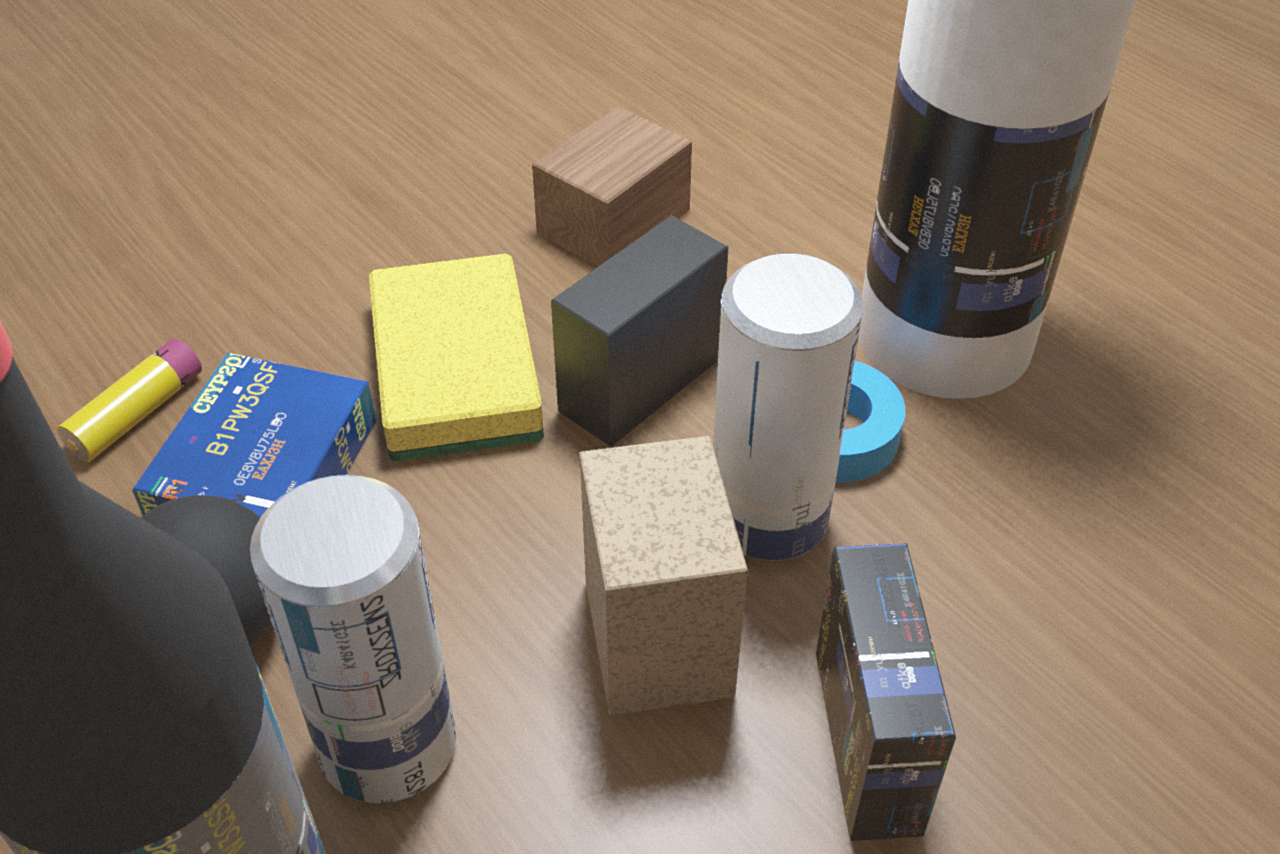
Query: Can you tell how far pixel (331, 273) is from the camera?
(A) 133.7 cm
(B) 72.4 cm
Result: (B)
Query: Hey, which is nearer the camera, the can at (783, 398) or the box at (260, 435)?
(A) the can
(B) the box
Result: (A)
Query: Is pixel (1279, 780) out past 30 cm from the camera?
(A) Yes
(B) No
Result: (A)
